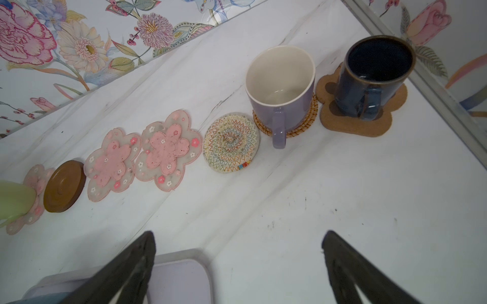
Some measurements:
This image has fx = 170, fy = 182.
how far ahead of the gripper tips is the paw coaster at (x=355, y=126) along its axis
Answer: roughly 167mm
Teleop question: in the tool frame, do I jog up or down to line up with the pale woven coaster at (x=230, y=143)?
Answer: down
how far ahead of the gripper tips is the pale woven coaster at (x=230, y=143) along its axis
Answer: roughly 204mm
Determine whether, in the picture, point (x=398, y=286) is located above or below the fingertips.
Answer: below
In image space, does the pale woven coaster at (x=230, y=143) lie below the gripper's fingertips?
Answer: no
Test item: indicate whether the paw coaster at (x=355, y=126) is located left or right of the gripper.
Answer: right
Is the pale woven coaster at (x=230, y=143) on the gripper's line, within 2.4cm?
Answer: no
